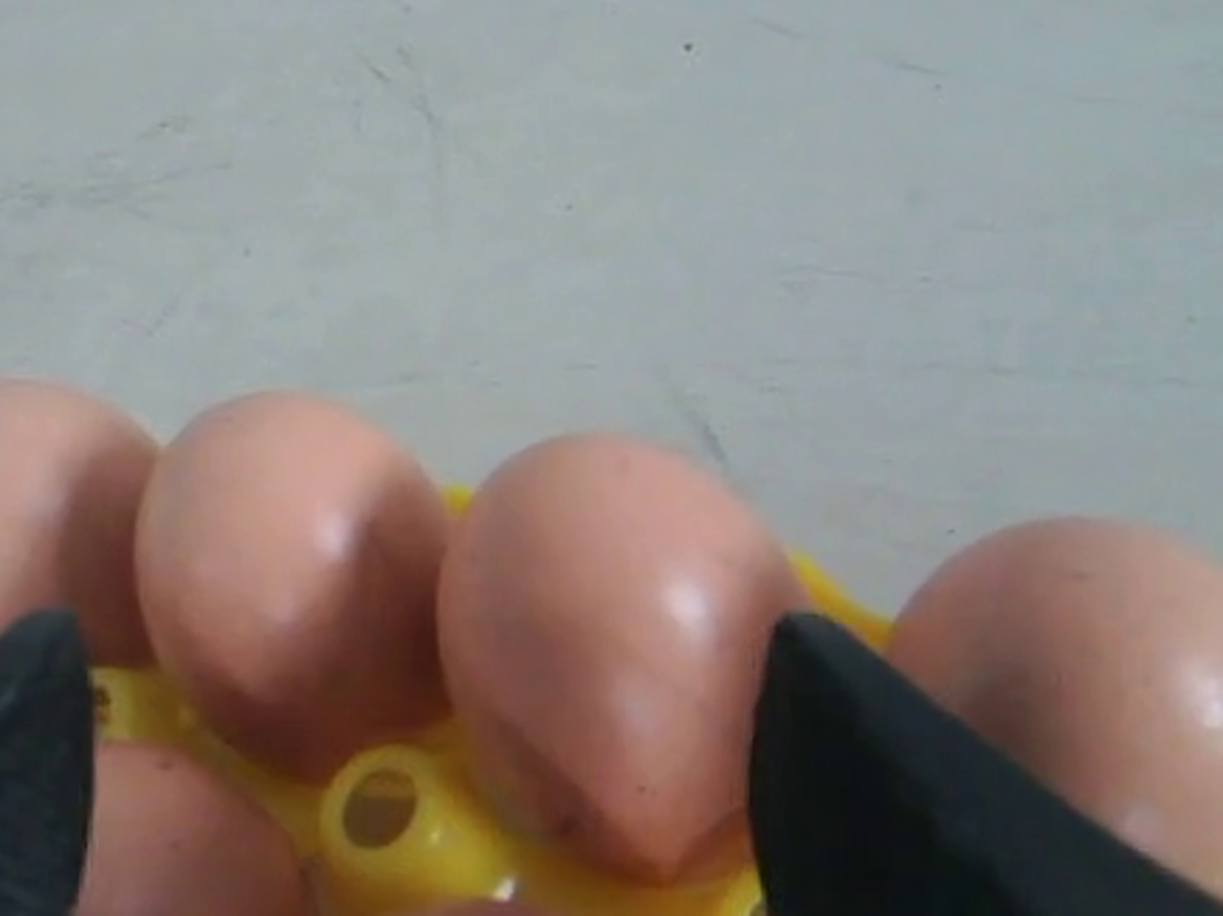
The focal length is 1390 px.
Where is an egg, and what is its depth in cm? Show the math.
Pixel: (610, 652)
Edge pixels: (547, 838), (661, 449)
Span in the image = √((661 - 547)² + (838 - 449)²) = 405 px
Real span ≈ 4.4 cm
Depth = focal length × real span / span in the image = 1390 × 4.4 / 405 = 15.1 cm
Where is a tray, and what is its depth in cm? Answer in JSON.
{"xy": [384, 804], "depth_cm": 16.4}
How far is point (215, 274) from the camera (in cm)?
32.3
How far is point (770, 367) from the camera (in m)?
0.245
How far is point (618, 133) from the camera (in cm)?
30.3
